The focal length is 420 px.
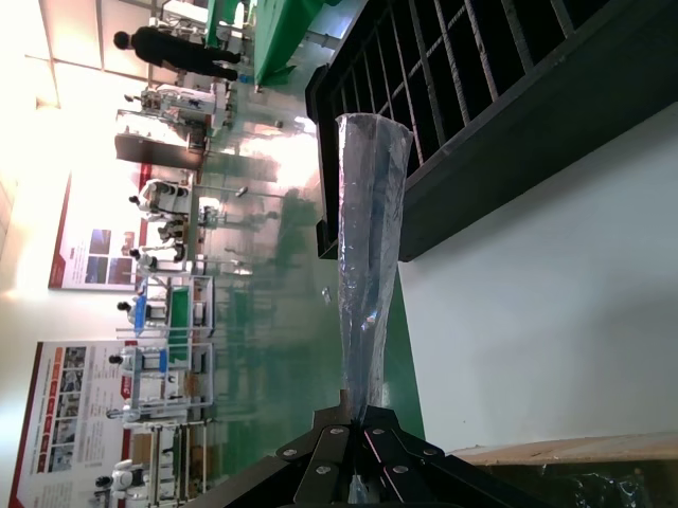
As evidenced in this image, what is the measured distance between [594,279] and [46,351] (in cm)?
726.8

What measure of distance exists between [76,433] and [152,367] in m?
1.393

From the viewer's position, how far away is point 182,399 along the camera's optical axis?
19.050ft

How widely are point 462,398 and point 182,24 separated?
6.402 m

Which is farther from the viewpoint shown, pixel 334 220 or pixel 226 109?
pixel 226 109

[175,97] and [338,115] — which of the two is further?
[175,97]

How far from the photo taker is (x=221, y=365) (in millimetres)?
5567

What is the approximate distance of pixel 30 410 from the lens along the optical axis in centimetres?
572.2

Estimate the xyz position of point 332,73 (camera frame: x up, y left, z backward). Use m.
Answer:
(0.291, 0.007, -0.675)

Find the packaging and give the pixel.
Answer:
[369,255]

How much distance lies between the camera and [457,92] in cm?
44.5

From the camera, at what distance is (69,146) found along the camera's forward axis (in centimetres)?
678.9

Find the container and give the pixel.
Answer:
[499, 95]

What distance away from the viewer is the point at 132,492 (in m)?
5.573

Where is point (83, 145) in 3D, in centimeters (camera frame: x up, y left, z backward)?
(177.8, 422.4, -687.5)

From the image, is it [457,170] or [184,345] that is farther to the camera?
[184,345]

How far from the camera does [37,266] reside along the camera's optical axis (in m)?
6.228

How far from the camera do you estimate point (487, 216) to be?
21.61 inches

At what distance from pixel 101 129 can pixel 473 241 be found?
795.8 centimetres
